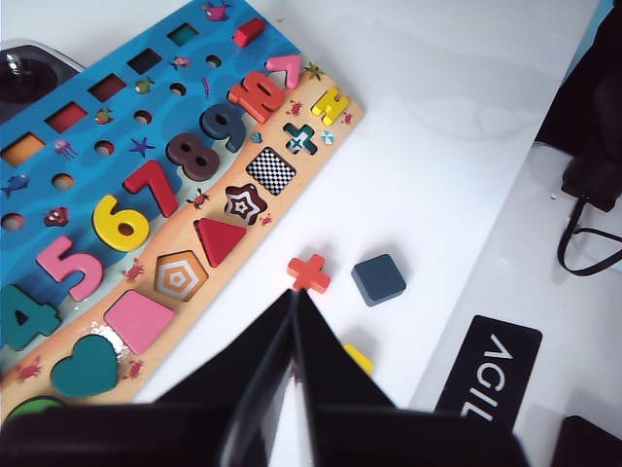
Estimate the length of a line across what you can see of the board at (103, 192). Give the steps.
Real size ≈ 21.0 cm
Opposite edges: (16, 117), (217, 291)
Size in pixels = √((217 - 16)² + (291 - 117)²) = 266 px
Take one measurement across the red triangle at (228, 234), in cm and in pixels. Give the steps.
Real size ≈ 4.0 cm
Opposite edges: (203, 245), (245, 228)
Size in pixels = √((245 - 203)² + (245 - 228)²) = 45 px
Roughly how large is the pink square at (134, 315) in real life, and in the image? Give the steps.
Real size ≈ 4.1 cm
Opposite edges: (117, 299), (157, 336)
Size in pixels = √((157 - 117)² + (336 - 299)²) = 54 px
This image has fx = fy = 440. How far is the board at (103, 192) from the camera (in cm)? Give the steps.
Depth = focal length × real size / size in pixels = 440 × 21.0 / 266 = 34.7 cm
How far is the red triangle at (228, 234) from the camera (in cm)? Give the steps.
Depth = focal length × real size / size in pixels = 440 × 4.0 / 45 = 39.1 cm
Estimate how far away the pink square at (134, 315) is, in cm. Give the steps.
Depth = focal length × real size / size in pixels = 440 × 4.1 / 54 = 33.4 cm
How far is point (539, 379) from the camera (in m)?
0.431
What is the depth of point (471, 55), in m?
0.582
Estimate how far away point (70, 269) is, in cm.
32.4
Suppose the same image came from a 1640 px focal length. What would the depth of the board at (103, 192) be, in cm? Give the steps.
Depth = focal length × real size / size in pixels = 1640 × 21.0 / 266 = 129.5 cm
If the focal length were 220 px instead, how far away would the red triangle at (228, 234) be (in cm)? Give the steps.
Depth = focal length × real size / size in pixels = 220 × 4.0 / 45 = 19.6 cm
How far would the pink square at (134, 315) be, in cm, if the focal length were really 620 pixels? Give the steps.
Depth = focal length × real size / size in pixels = 620 × 4.1 / 54 = 47.1 cm
